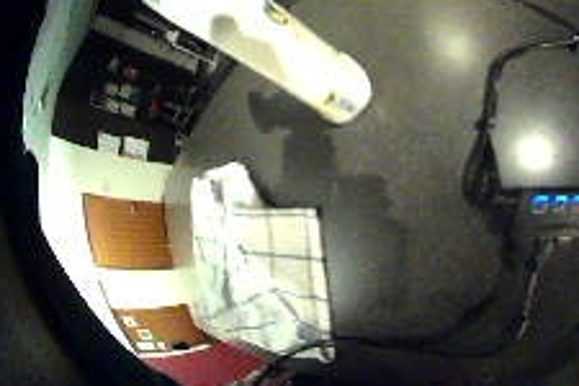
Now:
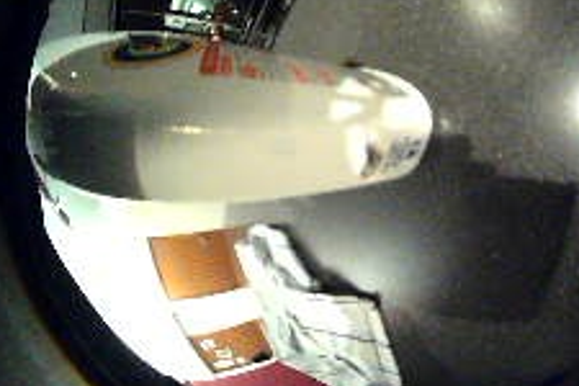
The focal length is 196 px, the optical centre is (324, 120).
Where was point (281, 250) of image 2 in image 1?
[238, 177]
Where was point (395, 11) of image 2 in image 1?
[369, 24]
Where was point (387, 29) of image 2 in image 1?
[360, 33]
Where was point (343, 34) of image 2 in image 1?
[331, 29]
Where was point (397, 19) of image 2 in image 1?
[369, 29]
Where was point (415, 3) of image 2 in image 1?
[382, 23]
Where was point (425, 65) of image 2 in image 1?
[377, 58]
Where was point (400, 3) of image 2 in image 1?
[373, 21]
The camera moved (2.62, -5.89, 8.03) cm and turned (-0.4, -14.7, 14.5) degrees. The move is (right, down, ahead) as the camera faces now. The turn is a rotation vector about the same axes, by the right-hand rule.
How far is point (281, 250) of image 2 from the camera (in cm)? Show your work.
Same point in image 1: (238, 177)
Lens distortion: too large to triangulate
Estimated depth: about 22.5 cm
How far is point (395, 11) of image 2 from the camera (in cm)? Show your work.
Same point in image 1: (369, 24)
Lens distortion: too large to triangulate
Estimated depth: about 14.9 cm
